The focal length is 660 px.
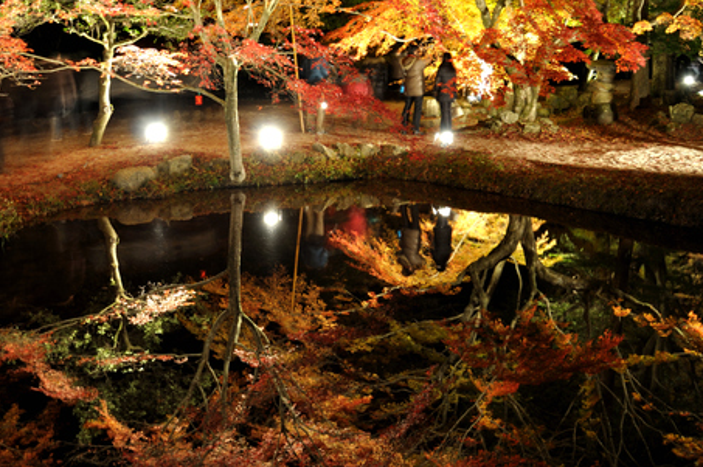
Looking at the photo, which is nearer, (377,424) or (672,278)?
(377,424)

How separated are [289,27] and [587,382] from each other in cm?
1030

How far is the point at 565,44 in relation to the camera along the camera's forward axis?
507 inches

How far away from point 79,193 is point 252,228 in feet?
10.2

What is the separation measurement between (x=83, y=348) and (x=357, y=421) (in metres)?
2.82

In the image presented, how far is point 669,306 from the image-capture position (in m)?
6.88

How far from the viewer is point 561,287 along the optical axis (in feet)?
24.9

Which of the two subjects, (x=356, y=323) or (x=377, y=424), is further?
(x=356, y=323)

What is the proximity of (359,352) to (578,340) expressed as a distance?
2.10 metres

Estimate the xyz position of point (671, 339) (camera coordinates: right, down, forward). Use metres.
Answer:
(2.96, 0.97, 6.20)

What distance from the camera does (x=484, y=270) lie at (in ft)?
26.6

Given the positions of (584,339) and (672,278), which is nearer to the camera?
(584,339)

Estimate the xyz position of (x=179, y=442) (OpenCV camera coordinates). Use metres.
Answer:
(-1.21, 1.46, 4.64)

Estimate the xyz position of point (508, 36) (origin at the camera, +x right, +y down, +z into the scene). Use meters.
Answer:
(3.24, -4.08, 13.56)

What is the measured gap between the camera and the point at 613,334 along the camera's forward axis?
6.38 metres

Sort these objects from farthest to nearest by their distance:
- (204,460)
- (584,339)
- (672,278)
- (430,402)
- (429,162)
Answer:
(429,162), (672,278), (584,339), (430,402), (204,460)

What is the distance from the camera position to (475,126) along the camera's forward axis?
15.4 m

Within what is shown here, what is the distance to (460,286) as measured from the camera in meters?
7.67

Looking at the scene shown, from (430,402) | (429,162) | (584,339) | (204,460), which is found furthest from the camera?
(429,162)

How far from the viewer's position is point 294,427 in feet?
15.9

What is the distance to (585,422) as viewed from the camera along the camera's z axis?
4.99m

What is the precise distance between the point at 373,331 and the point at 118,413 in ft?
8.03

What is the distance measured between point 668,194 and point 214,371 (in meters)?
6.76
